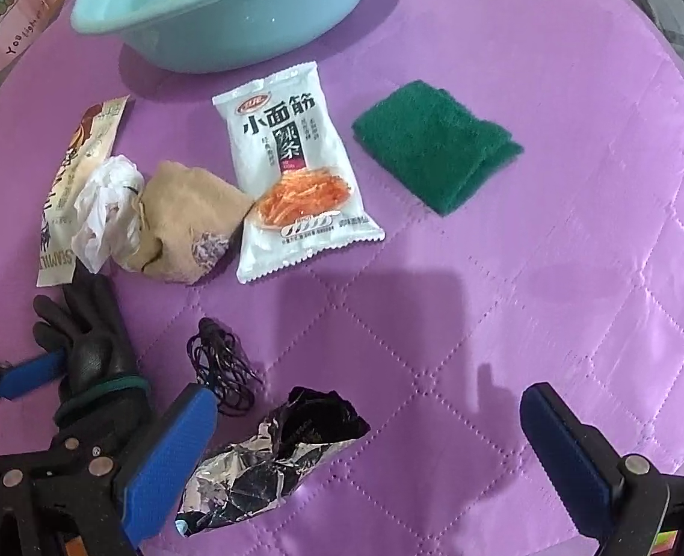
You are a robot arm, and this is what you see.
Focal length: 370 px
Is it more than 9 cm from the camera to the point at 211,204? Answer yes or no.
Yes.

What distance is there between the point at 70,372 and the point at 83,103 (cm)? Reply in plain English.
Straight-line distance, the point at 70,372 to the point at 83,103: 25.4 cm.

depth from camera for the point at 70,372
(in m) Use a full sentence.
From the lens, the point at 70,372 is about 0.158 m away.

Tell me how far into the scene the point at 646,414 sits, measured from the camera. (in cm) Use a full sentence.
Relative to the camera, the point at 646,414 sits at a depth of 13.9 cm.

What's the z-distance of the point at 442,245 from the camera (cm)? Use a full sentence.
The point at 442,245 is at a depth of 17.9 cm.

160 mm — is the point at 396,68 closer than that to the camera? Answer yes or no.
No.

